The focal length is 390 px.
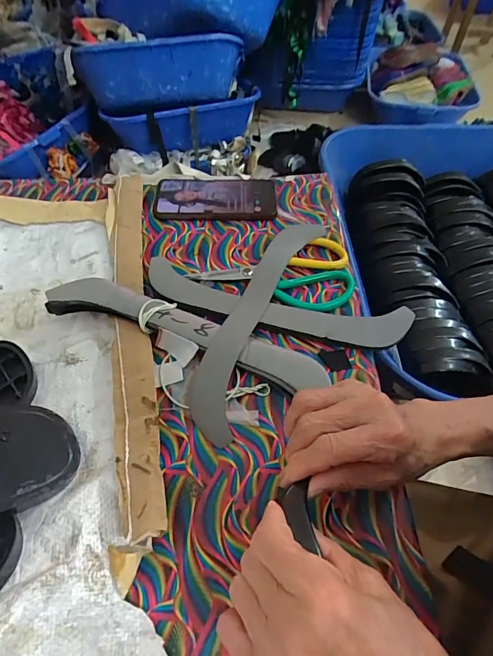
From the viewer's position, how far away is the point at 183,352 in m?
0.396

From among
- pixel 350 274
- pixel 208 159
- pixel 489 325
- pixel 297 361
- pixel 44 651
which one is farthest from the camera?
pixel 208 159

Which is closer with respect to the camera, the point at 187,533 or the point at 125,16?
the point at 187,533

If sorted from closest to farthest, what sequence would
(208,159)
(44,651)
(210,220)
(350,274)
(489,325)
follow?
(44,651)
(350,274)
(210,220)
(489,325)
(208,159)

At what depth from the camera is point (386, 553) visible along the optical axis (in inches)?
11.94

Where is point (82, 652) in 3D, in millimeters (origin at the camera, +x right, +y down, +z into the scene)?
(-110, 218, 264)

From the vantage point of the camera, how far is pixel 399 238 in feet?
2.277

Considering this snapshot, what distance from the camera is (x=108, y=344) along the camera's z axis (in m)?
0.412

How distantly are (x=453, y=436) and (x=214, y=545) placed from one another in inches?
8.10

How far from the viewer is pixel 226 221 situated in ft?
1.735

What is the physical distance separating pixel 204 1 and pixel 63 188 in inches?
57.23

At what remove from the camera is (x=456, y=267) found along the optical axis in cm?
66.9

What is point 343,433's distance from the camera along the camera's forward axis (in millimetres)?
259

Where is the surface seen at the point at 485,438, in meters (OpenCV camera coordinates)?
(0.192, 0.088, 0.315)

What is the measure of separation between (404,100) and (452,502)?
226.9cm

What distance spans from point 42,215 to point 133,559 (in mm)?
444

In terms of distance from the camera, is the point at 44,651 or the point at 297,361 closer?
the point at 44,651

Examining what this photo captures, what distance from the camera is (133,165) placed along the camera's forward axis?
1.532m

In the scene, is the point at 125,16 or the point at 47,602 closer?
the point at 47,602

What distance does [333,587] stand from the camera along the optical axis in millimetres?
179

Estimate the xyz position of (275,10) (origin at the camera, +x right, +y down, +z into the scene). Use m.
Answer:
(0.138, -1.491, 1.840)

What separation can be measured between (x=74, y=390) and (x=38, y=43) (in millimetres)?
2369

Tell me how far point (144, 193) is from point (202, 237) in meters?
0.126
